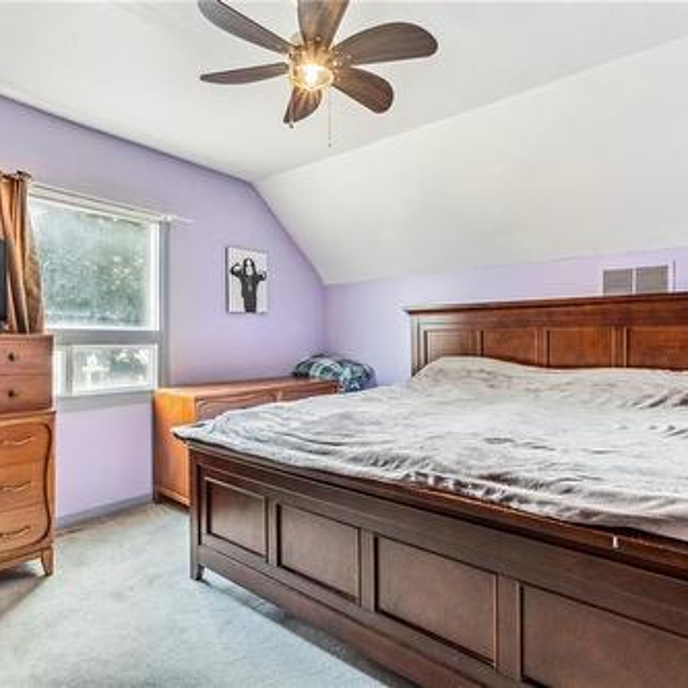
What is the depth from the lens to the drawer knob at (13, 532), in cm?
240.6
